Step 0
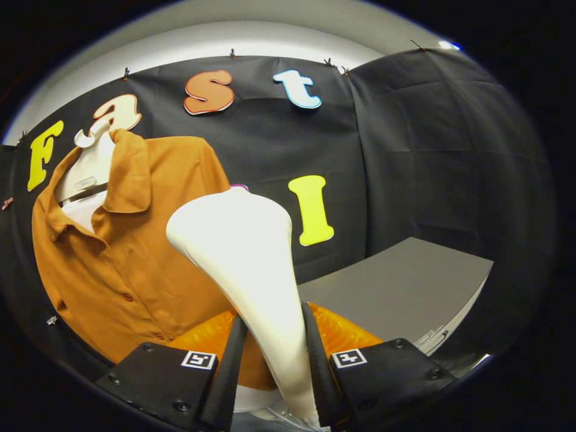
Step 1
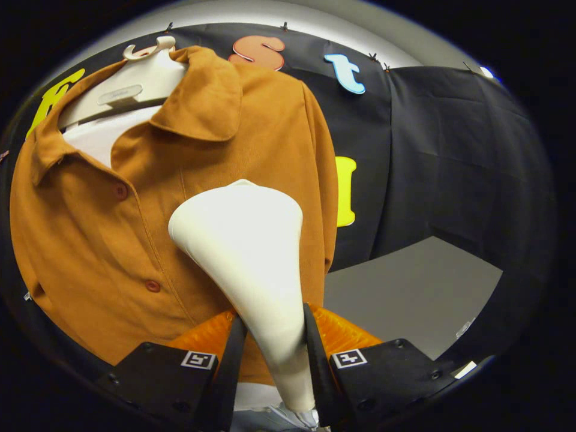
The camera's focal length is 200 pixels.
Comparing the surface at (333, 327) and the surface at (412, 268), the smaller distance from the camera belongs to the surface at (333, 327).
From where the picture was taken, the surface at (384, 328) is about 22.2 cm away.
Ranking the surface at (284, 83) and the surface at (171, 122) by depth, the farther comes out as the surface at (284, 83).
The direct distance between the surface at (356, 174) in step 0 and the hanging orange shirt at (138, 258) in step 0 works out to 93.6 cm.
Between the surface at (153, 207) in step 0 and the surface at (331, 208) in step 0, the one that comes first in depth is the surface at (153, 207) in step 0.
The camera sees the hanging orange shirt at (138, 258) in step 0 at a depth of 20.5 cm.
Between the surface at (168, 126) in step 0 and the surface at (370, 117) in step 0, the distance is 93.3 cm.
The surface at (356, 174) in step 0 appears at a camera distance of 91.1 cm.
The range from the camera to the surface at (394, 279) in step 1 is 33.7 cm.
